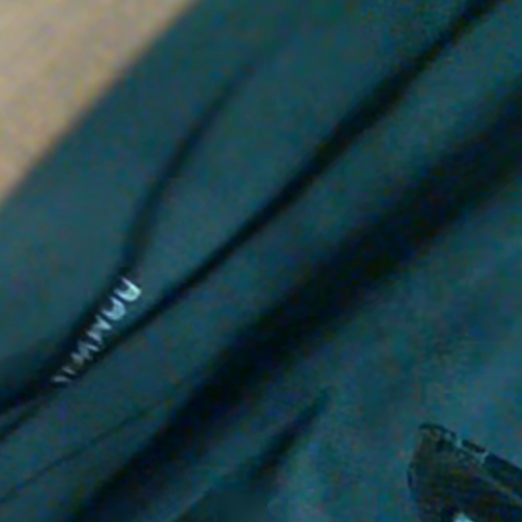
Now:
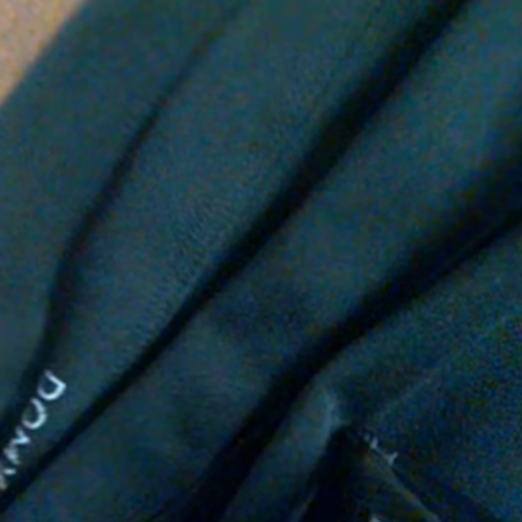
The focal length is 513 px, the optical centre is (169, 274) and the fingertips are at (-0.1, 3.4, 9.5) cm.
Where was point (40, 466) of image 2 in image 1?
[113, 344]
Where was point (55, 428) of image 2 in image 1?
[131, 317]
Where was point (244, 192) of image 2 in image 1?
[276, 168]
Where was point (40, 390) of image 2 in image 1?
[118, 292]
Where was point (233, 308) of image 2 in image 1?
[259, 249]
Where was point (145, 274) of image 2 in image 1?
[200, 222]
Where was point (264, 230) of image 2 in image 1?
[287, 195]
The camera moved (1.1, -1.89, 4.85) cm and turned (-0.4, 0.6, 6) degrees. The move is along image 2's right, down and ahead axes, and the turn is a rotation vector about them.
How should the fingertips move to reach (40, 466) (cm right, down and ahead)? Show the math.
Match in image 1: (113, 344)
Lens distortion: small
Without the rotation = (113, 344) rotated by (0.4, -0.6, -6) degrees = (115, 346)
Disparity in y = 346 - 466 = -120 px
Pixels from centre = 346 - 274 = 72 px
Depth = (focal length · move down - pixels from centre · move ahead) / disparity = (513 · (-1.89) - 72 · 4.85) / (-120) = (-969.57 - 349.2) / (-120) = -1318.77 / (-120) = 11.0 cm
Right of the camera = (x - centre x) · depth / focal length = (40 - 169) · 11.0 / 513 = -2.8 cm
Down from the camera = (y - centre y) · depth / focal length = (466 - 274) · 11.0 / 513 = 4.1 cm
From the fingertips = (right, down, depth) - fingertips = (-2.8, 4.1, 11.0) - (-0.1, 3.4, 9.5) = (-2.7, 0.7, 1.5) cm
Between the fingers? maybe
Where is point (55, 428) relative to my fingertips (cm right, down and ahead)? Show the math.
Match in image 1: (131, 317)
Lens distortion: small
Without the rotation = (131, 317) rotated by (0.4, -0.6, -6) degrees = (130, 317)
Disparity in y = 317 - 428 = -111 px
Pixels from centre = 317 - 274 = 43 px
Depth = (focal length · move down - pixels from centre · move ahead) / disparity = (513 · (-1.89) - 43 · 4.85) / (-111) = (-969.57 - 208.55) / (-111) = -1178.12 / (-111) = 10.6 cm
Right of the camera = (x - centre x) · depth / focal length = (55 - 169) · 10.6 / 513 = -2.4 cm
Down from the camera = (y - centre y) · depth / focal length = (428 - 274) · 10.6 / 513 = 3.2 cm
From the fingertips = (right, down, depth) - fingertips = (-2.4, 3.2, 10.6) - (-0.1, 3.4, 9.5) = (-2.3, -0.2, 1.1) cm
Between the fingers? maybe
